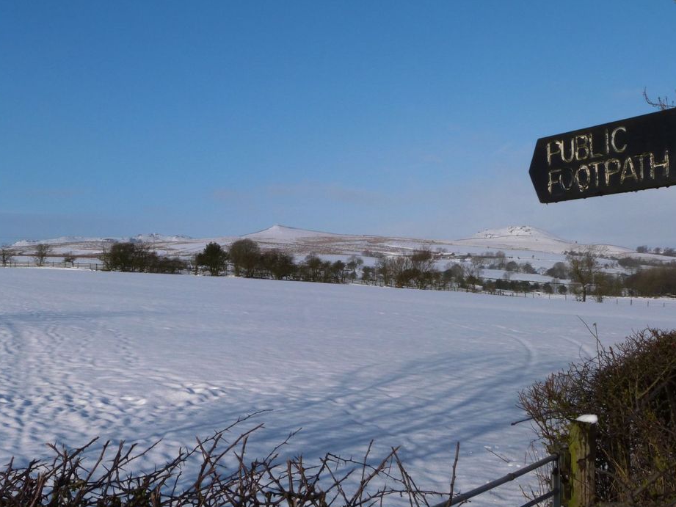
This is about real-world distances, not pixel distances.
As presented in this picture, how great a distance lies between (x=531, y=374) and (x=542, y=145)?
11304 millimetres

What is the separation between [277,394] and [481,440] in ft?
12.7

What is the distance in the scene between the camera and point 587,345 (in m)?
18.5

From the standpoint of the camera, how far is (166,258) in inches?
3012

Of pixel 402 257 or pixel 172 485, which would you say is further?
pixel 402 257

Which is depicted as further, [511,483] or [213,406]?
[213,406]

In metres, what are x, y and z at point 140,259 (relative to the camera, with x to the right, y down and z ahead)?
(-26.67, 0.81, 71.25)

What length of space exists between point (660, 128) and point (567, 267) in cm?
7892

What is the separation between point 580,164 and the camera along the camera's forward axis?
7.36 ft

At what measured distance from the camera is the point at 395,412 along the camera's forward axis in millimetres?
8578

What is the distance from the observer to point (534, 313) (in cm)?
3286

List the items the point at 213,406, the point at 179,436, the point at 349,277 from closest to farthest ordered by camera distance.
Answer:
the point at 179,436
the point at 213,406
the point at 349,277

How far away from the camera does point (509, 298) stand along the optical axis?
49.0 metres

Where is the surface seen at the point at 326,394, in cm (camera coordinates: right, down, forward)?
(-22, 262, 979)

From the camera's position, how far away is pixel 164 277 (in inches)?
2057

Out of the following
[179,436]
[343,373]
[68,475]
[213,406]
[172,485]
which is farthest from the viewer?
[343,373]

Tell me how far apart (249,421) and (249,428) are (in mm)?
273

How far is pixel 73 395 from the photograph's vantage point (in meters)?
9.17

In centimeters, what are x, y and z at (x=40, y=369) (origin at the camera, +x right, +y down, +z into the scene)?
(-641, 250, 1135)

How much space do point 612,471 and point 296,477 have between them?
2.95 m

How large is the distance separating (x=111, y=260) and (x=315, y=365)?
209 ft

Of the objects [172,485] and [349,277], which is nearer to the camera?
[172,485]

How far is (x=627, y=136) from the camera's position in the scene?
2.12 meters
